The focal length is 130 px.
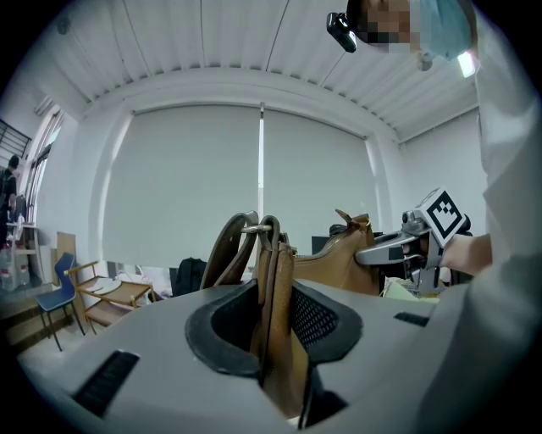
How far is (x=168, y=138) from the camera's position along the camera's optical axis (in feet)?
3.348

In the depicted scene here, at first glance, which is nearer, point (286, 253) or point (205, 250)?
point (286, 253)

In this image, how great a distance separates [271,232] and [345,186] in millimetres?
1693

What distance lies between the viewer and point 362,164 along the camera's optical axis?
160.3cm

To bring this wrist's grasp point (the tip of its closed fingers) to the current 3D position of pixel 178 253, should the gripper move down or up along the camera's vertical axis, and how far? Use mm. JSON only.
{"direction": "down", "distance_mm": 281}

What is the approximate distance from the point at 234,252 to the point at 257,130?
1.528 meters

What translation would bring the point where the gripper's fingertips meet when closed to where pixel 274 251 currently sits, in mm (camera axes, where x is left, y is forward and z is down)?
(6, -16, -27)

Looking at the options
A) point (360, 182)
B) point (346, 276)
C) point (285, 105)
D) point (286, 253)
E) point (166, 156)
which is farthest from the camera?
point (360, 182)

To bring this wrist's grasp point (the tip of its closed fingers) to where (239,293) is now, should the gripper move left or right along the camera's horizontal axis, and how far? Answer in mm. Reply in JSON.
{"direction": "left", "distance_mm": 30}

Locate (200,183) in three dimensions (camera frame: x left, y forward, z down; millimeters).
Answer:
(679, 1089, -309)

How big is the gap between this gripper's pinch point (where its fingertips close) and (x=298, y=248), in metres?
1.199

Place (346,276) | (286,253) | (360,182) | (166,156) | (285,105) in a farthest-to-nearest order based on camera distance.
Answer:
(360,182), (285,105), (166,156), (346,276), (286,253)

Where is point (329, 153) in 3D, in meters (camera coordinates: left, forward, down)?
(-0.712, 1.449, -0.791)

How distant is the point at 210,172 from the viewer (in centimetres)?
112.0

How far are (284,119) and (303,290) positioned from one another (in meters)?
1.770

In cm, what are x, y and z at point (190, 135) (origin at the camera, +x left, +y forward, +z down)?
(87.4, 108.5, -86.1)

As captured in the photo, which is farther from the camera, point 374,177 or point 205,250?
point 374,177

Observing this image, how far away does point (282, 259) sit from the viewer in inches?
3.65

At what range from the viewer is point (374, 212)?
156.6 cm

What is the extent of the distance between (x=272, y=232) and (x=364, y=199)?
192.3 cm

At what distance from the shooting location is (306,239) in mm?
1277

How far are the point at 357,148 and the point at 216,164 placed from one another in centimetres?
198.6

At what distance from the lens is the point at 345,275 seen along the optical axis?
13.6cm

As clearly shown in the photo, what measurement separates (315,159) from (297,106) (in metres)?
0.753

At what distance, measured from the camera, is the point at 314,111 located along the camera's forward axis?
4.473 feet

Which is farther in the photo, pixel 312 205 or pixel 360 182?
pixel 360 182

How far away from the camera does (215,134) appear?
3.785ft
